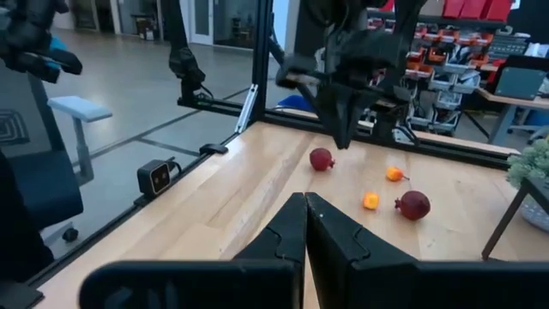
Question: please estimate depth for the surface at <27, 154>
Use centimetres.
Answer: roughly 107.9 centimetres

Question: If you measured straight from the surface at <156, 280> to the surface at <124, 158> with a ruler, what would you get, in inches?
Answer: roughly 98.0 inches

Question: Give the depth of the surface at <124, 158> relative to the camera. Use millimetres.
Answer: roughly 2218 millimetres

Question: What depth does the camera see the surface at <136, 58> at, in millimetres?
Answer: roughly 5441 millimetres

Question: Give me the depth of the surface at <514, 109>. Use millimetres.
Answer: roughly 2145 millimetres

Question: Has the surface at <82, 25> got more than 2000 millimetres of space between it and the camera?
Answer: yes

